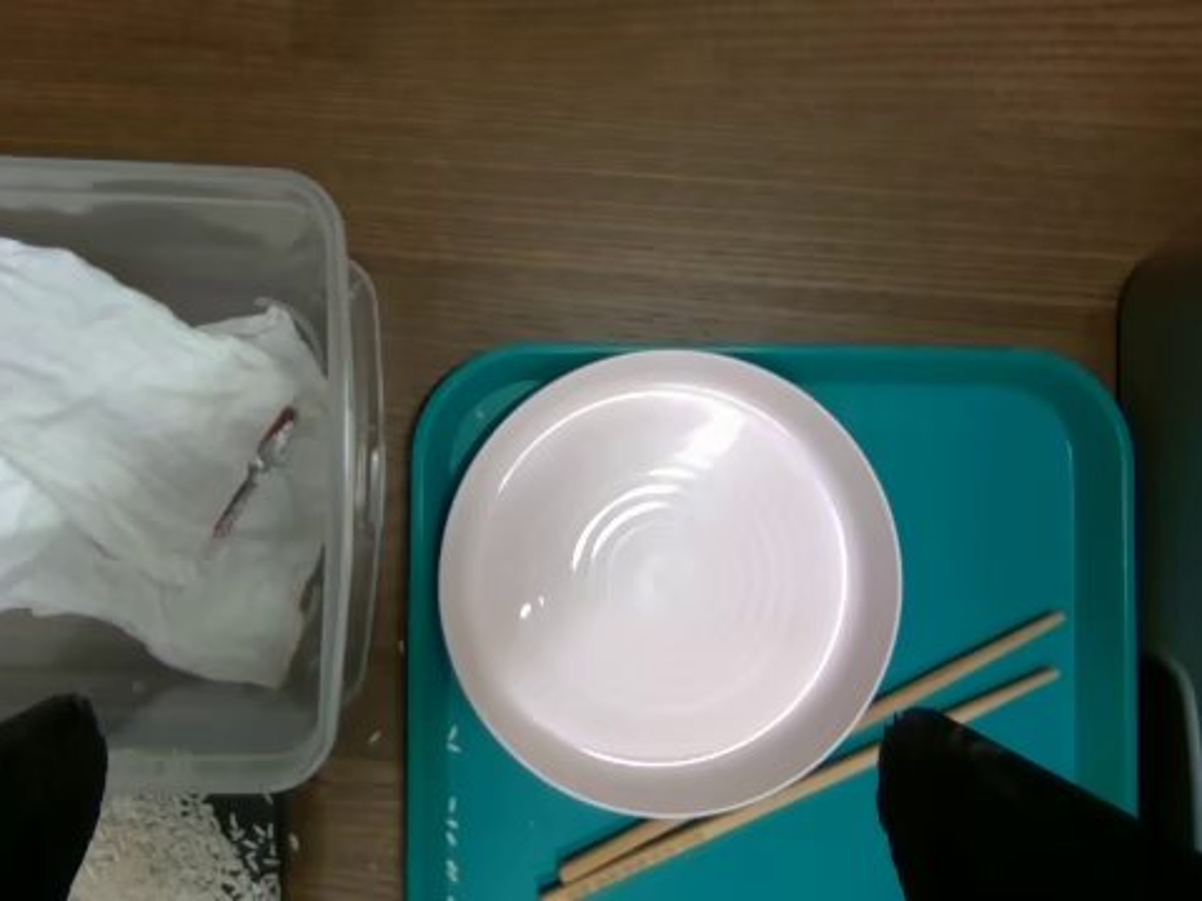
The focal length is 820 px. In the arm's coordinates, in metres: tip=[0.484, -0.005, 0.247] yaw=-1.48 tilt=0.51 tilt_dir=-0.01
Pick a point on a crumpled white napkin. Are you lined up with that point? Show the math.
Crumpled white napkin: at (91, 476)
Spot straight below the gripper: (461, 564)
Offset right in the picture: about -0.133 m
Offset up in the picture: about 0.033 m
Picture right, in the arm's axes = (cos(yaw), sin(yaw)) = (cos(-1.48), sin(-1.48)) = (0.091, -0.996)
Picture up, in the arm's axes = (-sin(yaw), cos(yaw)) = (0.996, 0.091)
Move = offset right * picture right + offset up * picture up = -0.133 * (0.091, -0.996) + 0.033 * (0.996, 0.091) = (0.021, 0.135) m
Target = tip + move = (0.484, -0.005) + (0.021, 0.135) = (0.505, 0.130) m
Length of the move = sqrt(0.021^2 + 0.135^2) = 0.137 m
Lined up (within 0.02 m)? 0.137 >= 0.02, so no
